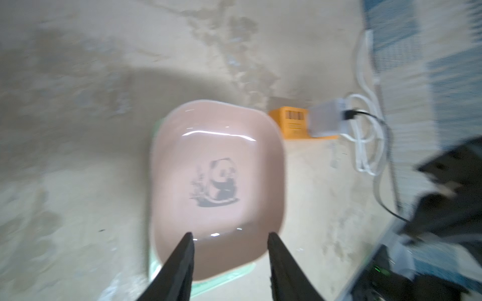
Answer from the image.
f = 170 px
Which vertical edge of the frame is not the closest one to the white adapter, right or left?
Left.
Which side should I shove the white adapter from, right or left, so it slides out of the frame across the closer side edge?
Left.
